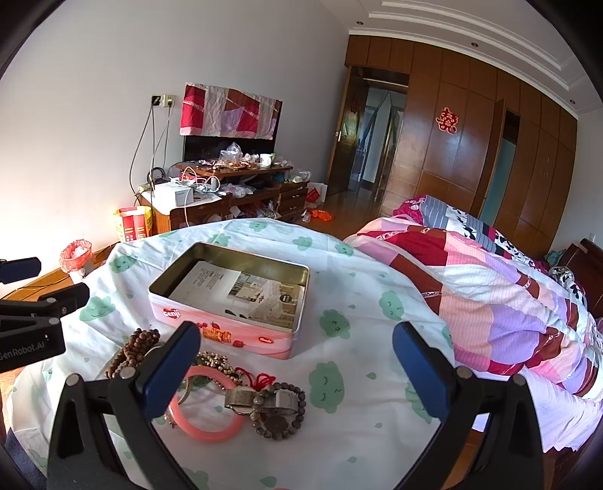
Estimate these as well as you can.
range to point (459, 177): 220 centimetres
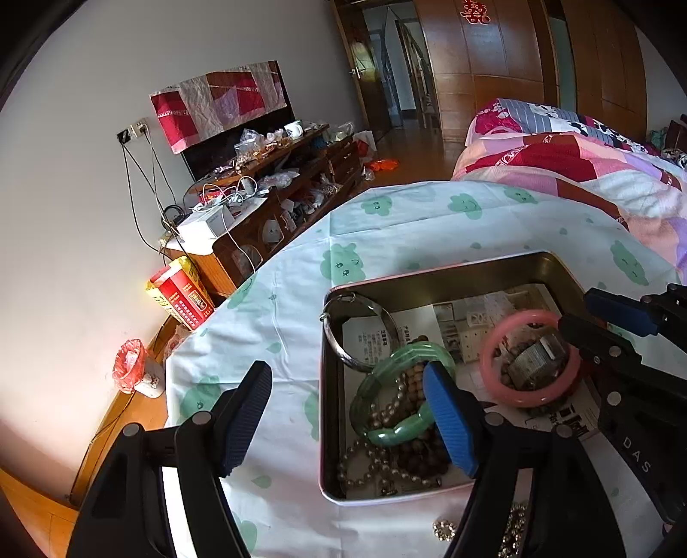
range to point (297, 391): 19 centimetres
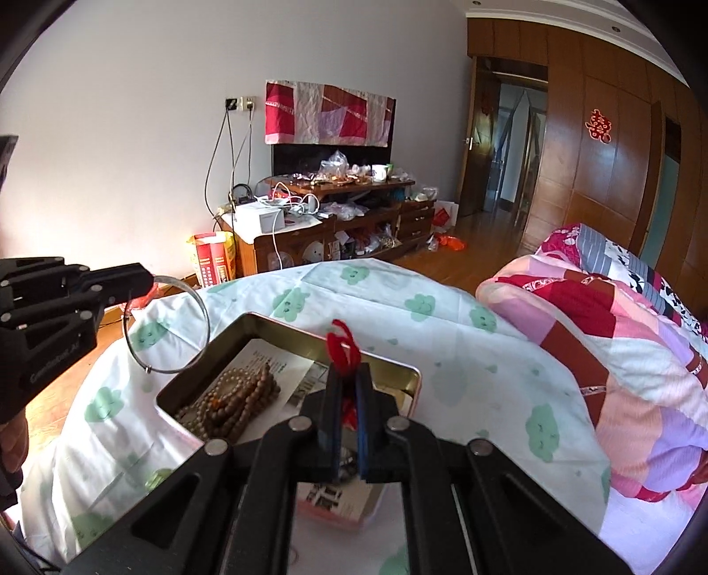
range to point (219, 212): 131 centimetres
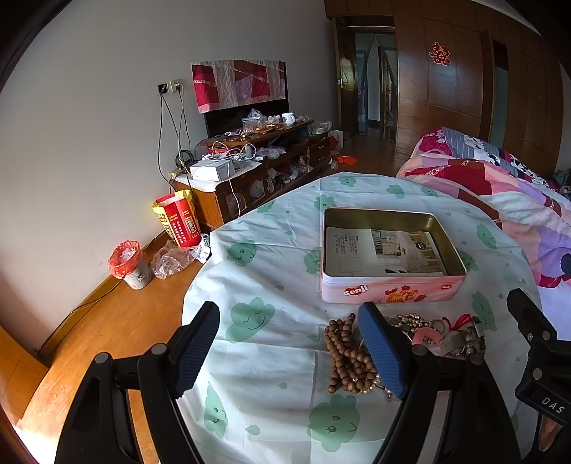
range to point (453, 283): 22 centimetres
